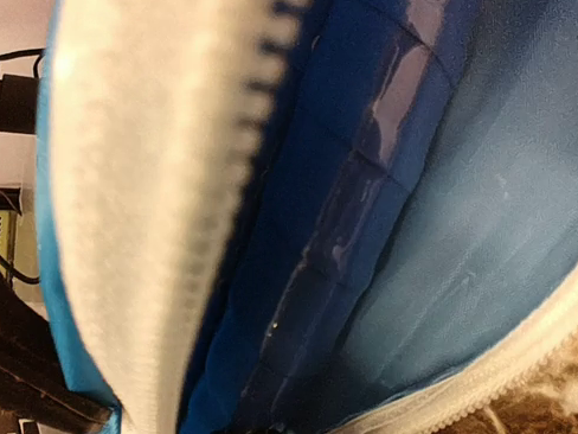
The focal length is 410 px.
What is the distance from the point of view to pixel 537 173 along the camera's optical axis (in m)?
0.062

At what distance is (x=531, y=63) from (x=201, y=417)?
10.2 cm

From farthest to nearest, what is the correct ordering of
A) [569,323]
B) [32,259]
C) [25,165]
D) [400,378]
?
[25,165], [32,259], [400,378], [569,323]

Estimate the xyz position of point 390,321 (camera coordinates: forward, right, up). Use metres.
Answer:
(0.082, 0.022, -0.022)

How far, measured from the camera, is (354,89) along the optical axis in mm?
76

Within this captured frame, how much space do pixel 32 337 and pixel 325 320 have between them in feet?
0.194

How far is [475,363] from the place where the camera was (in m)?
0.070

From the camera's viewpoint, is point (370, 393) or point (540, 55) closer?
point (540, 55)

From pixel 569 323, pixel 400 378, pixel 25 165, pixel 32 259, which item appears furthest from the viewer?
pixel 25 165

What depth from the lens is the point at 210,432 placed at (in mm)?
86

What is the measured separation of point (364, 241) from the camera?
82mm

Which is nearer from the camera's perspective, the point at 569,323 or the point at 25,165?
the point at 569,323

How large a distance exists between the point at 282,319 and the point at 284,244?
1.7cm

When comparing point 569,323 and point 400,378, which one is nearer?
point 569,323

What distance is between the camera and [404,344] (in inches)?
3.14

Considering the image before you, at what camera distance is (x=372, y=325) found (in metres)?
0.084

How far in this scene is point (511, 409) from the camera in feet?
0.211

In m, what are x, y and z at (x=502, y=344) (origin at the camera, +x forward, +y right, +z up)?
(0.067, 0.041, -0.023)

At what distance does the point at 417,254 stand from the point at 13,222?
77.4cm

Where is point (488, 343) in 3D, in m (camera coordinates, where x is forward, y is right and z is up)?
(0.069, 0.039, -0.023)

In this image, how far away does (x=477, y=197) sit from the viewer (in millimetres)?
70

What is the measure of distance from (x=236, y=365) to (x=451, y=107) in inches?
2.84

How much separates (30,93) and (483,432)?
43.9 cm
